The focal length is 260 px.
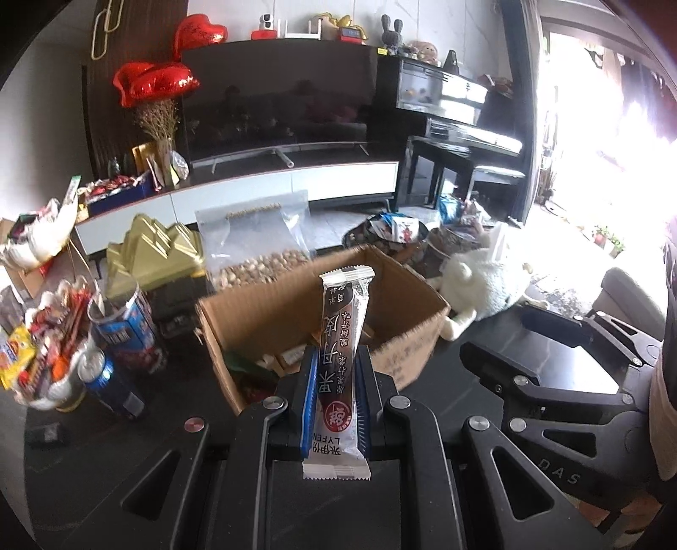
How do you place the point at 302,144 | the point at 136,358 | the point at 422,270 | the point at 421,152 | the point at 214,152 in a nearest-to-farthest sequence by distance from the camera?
the point at 136,358 < the point at 422,270 < the point at 214,152 < the point at 302,144 < the point at 421,152

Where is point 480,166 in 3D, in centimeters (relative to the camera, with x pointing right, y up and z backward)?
(95.9, 80.0, -139.2)

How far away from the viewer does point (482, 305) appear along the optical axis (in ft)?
1.37

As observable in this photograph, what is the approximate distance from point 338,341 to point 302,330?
0.26 metres

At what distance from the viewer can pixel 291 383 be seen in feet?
0.31

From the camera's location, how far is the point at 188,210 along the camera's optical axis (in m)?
1.14

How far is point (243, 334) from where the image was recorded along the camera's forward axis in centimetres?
31.2

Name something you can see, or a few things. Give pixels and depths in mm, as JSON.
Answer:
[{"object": "snack bar", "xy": [343, 351], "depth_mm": 115}]

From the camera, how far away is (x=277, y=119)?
1.28m

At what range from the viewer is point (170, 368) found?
34.2 cm

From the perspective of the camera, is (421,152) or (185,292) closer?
(185,292)

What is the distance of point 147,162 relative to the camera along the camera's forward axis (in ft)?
3.33

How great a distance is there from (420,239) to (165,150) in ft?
4.50

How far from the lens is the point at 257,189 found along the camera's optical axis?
48.53 inches

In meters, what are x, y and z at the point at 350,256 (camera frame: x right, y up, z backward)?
(0.020, 0.041, -0.342)

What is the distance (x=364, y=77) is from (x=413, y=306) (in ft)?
5.41

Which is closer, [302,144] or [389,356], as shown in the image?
[389,356]

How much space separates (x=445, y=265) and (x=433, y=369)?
21.7 centimetres
